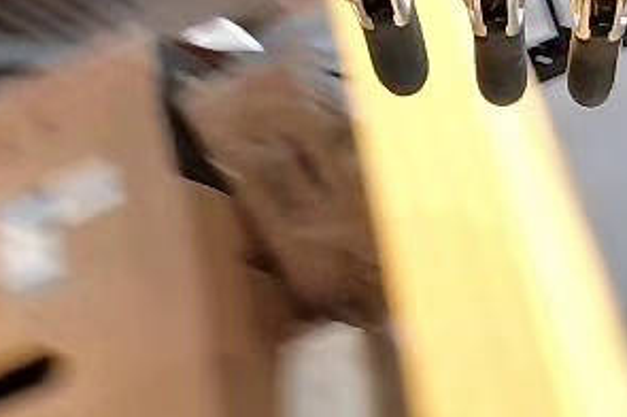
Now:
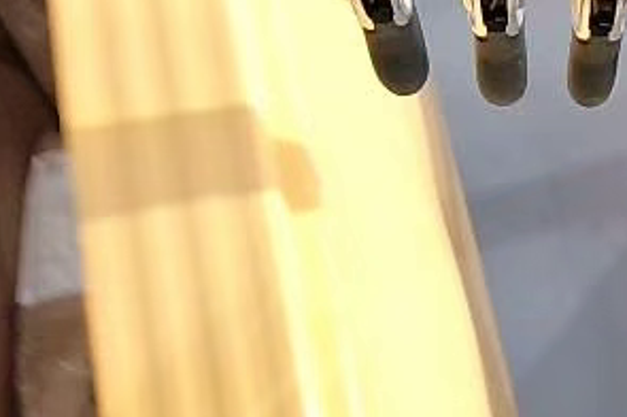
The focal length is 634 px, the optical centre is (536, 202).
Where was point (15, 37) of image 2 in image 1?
[270, 248]
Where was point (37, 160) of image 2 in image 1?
[283, 348]
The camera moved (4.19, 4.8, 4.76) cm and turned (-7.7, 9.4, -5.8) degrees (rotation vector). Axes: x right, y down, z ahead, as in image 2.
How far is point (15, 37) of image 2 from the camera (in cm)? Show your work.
Match in image 1: (270, 248)
Lens distortion: small
Without the rotation = (270, 248) rotated by (7.7, -9.4, 5.8) degrees = (137, 128)
Disparity in x = 137 - 15 = 122 px
Pixels from centre = 137 - 536 = -399 px
Depth = (focal length × move right - pixels from centre × move ahead) / disparity = (634 × 4.19 - (-399) × 4.76) / 122 = (2656.46 - (-1899.24)) / 122 = 4555.7 / 122 = 37.3 cm
